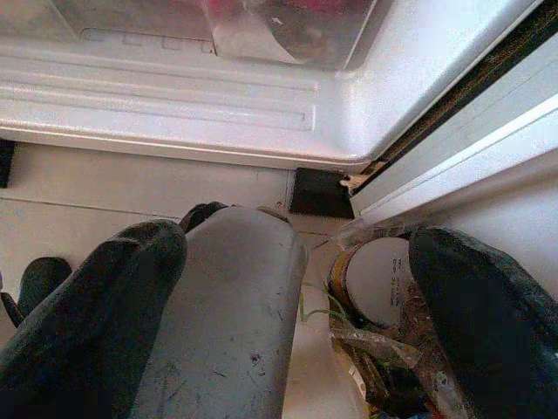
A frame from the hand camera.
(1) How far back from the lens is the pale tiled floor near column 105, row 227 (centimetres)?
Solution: About 54.2 cm
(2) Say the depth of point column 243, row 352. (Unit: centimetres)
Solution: About 10.0 cm
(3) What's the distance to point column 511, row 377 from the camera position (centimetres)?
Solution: About 6.6 cm
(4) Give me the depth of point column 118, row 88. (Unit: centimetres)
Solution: About 42.5 cm
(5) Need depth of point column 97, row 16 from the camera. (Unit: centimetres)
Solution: About 40.4 cm
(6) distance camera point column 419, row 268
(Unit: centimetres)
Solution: About 9.8 cm
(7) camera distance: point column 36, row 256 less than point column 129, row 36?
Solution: No
